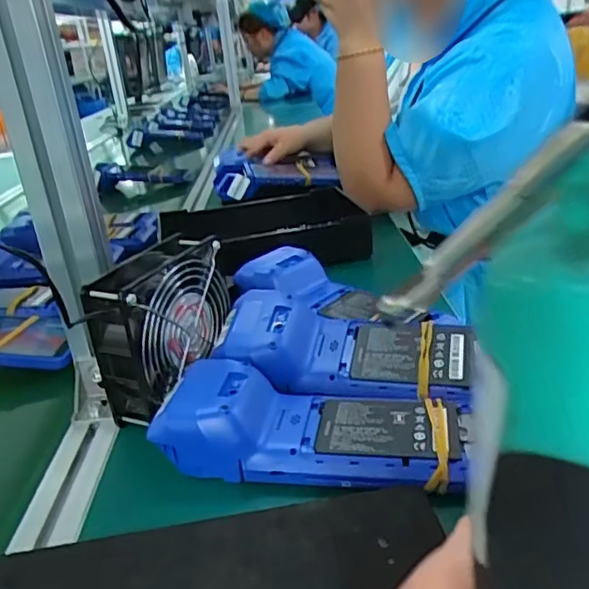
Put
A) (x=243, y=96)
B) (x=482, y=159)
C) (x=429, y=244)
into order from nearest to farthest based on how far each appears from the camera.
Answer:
1. (x=482, y=159)
2. (x=429, y=244)
3. (x=243, y=96)

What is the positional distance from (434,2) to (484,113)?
355 millimetres

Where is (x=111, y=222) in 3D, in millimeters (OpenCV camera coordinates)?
(-278, -109, 892)

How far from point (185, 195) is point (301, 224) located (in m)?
0.412

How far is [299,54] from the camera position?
208.1 centimetres

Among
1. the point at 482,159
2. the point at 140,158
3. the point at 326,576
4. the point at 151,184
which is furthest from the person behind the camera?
the point at 140,158

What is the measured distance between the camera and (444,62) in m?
0.800

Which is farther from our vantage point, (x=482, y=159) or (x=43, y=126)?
(x=482, y=159)

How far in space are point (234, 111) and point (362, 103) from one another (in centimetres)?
105.4

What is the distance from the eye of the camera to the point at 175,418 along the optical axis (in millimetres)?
374

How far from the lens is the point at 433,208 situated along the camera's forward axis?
873 millimetres

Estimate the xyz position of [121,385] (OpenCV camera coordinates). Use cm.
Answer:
(-12.6, 6.7, 43.0)

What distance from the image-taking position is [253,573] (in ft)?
1.002

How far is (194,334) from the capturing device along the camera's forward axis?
1.478 ft

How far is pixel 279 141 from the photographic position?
3.482ft

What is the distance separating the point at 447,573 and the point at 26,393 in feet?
1.727

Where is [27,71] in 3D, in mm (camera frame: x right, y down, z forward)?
(-174, -145, 383)

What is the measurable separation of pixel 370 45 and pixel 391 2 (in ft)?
0.414

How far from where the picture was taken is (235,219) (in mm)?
809

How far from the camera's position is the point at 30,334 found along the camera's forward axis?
21.71 inches

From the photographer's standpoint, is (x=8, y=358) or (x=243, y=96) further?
(x=243, y=96)

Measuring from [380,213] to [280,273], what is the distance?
29.6 cm

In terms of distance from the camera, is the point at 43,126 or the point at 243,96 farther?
the point at 243,96
